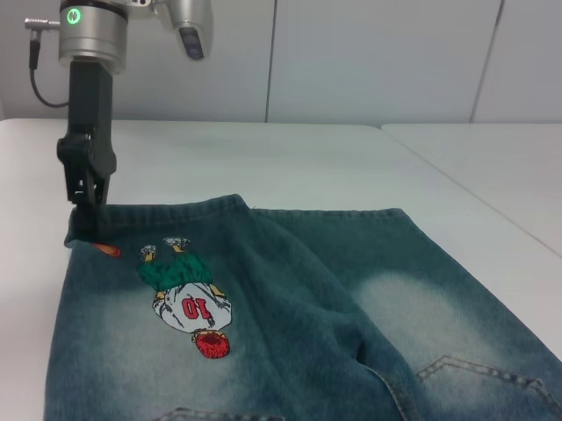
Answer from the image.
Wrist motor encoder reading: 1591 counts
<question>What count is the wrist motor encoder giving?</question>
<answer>1591 counts</answer>
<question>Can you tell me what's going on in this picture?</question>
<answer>A robot gripper is holding the edge of a blue denim garment with a colorful cartoon figure on it, laid out on a white table.</answer>
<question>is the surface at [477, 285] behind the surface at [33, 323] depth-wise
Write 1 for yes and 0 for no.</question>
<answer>1</answer>
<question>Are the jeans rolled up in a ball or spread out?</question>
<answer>They are spread out on the white surface, with a few folds in the fabric.</answer>
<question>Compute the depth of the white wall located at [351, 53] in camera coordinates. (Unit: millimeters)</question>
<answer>866 mm</answer>
